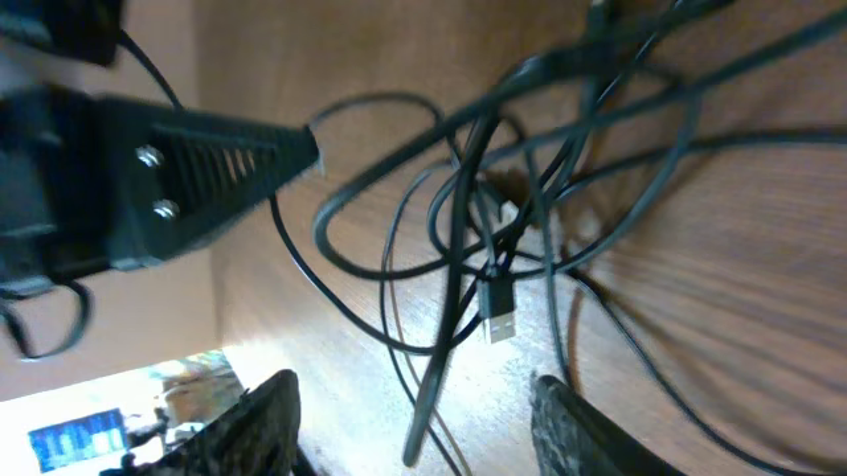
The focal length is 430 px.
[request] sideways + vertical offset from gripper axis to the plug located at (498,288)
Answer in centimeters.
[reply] To center the plug located at (498,288) on the tool axis, the gripper moves 3.1 centimeters right and 2.0 centimeters down.
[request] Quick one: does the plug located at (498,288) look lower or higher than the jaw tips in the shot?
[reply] In the shot, the plug located at (498,288) appears higher than the jaw tips.
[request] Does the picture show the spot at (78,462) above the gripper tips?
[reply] No.
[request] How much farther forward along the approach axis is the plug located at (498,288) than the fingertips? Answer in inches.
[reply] 3.1 inches from the fingertips.
